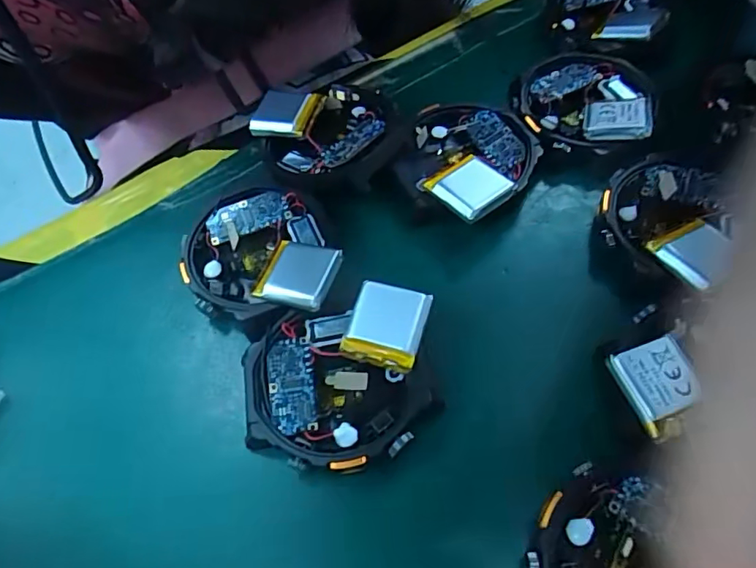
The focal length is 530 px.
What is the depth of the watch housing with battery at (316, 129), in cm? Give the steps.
Endpoints: (251, 134), (398, 117)
Real size: about 5.3 cm
Apparent size = sqrt((398 - 251)^2 + (134 - 117)^2) = 148 px
Distance = focal length * real size / apparent size = 530 * 5.3 / 148 = 19.0 cm
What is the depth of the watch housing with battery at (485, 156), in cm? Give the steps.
Endpoints: (416, 148), (542, 148)
Real size: about 4.4 cm
Apparent size = 542 - 416 = 126 px
Distance = focal length * real size / apparent size = 530 * 4.4 / 126 = 18.5 cm
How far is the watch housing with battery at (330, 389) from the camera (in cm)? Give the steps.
Endpoints: (245, 397), (441, 398)
Real size: about 5.5 cm
Apparent size = sqrt((441 - 245)^2 + (398 - 397)^2) = 196 px
Distance = focal length * real size / apparent size = 530 * 5.5 / 196 = 14.9 cm
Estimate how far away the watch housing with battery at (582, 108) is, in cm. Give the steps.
Endpoints: (509, 102), (657, 102)
Real size: about 5.5 cm
Apparent size = 657 - 509 = 148 px
Distance = focal length * real size / apparent size = 530 * 5.5 / 148 = 19.7 cm
